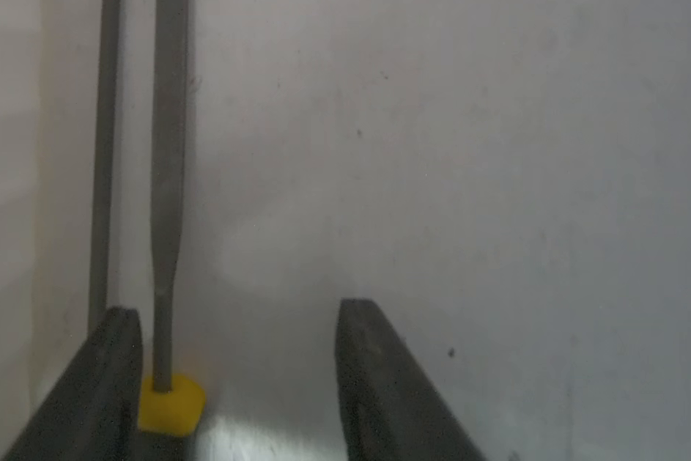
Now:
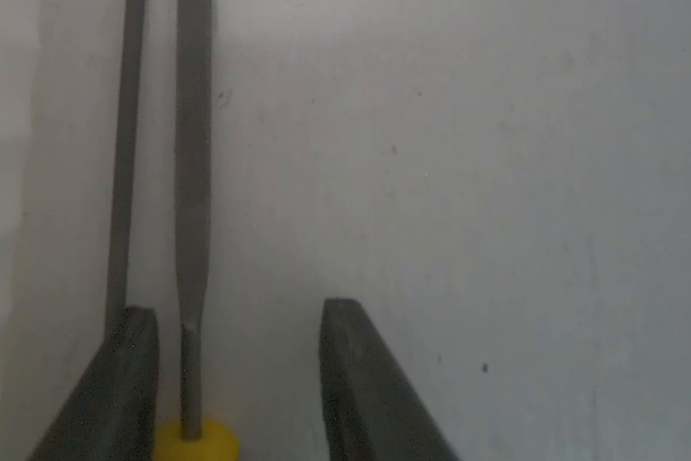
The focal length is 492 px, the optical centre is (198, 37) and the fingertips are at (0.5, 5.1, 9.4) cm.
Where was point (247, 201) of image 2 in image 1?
[215, 181]
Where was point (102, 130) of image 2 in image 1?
[89, 113]
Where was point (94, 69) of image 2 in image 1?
[80, 57]
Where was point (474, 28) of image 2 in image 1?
[445, 8]
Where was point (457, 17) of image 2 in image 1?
out of view
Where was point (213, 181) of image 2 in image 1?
[186, 161]
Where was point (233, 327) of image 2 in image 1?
[204, 297]
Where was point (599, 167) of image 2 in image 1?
[579, 154]
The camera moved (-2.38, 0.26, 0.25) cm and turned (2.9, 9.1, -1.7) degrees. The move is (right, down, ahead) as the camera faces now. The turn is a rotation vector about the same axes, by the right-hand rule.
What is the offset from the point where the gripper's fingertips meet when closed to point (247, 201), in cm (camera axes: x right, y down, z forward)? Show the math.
Match in image 1: (215, 181)
Lens distortion: small
With the camera's turn undone = (215, 181) rotated by (-2.9, -9.1, 1.7) degrees = (131, 209)
Shift in x = 131 - 247 = -116 px
Pixels from centre = 131 - 198 = -67 px
Depth = (focal length * move right - pixels from centre * move ahead) / shift = (492 * (-2.38) - (-67) * 0.25) / (-116) = (-1170.96 - (-16.75)) / (-116) = -1154.21 / (-116) = 10.0 cm
Right of the camera: about 1.0 cm
Down from the camera: about 3.1 cm
Offset = (right, down, depth) - fingertips = (1.0, 3.1, 10.0) - (0.5, 5.1, 9.4) = (0.5, -2.0, 0.6) cm
If I closed now, would that point be between the fingertips? maybe
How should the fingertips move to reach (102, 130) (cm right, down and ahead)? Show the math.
Match in image 1: (89, 113)
Lens distortion: small
With the camera's turn undone = (89, 113) rotated by (-2.9, -9.1, 1.7) degrees = (-1, 139)
Shift in x = -1 - 102 = -103 px
Pixels from centre = -1 - 198 = -199 px
Depth = (focal length * move right - pixels from centre * move ahead) / shift = (492 * (-2.38) - (-199) * 0.25) / (-103) = (-1170.96 - (-49.75)) / (-103) = -1121.21 / (-103) = 10.9 cm
Right of the camera: about -2.1 cm
Down from the camera: about 1.9 cm
Offset = (right, down, depth) - fingertips = (-2.1, 1.9, 10.9) - (0.5, 5.1, 9.4) = (-2.6, -3.2, 1.5) cm
If I closed now, would that point be between the fingertips? no
